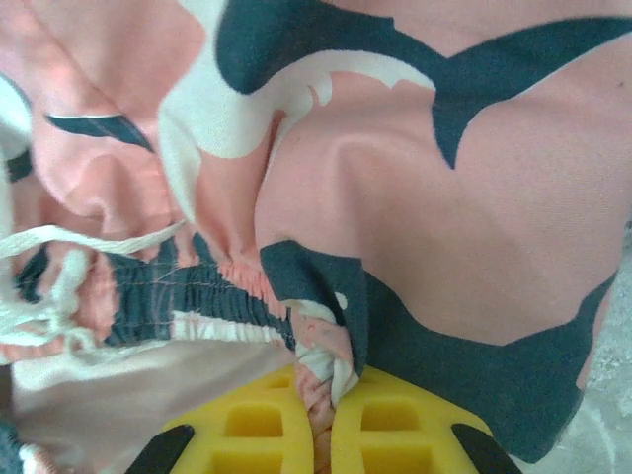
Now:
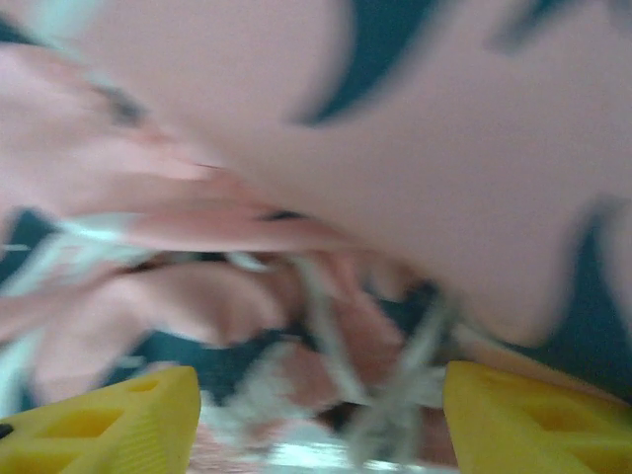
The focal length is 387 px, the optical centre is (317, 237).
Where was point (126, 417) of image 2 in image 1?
on the gripper
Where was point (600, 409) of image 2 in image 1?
on the gripper
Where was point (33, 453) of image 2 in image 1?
on the gripper
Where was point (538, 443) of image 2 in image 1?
on the gripper
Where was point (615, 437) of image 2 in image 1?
on the gripper
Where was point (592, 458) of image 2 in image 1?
on the gripper
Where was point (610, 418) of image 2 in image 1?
on the gripper
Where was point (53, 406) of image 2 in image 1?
on the gripper
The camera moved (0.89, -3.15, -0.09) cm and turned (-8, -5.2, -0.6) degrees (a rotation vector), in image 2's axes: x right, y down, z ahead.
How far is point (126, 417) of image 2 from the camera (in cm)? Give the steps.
Same point in image 1: it moves with the camera, so can't triangulate
Estimated depth ≈ 6.7 cm
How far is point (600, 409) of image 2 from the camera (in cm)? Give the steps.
Same point in image 1: it moves with the camera, so can't triangulate
Estimated depth ≈ 6.6 cm
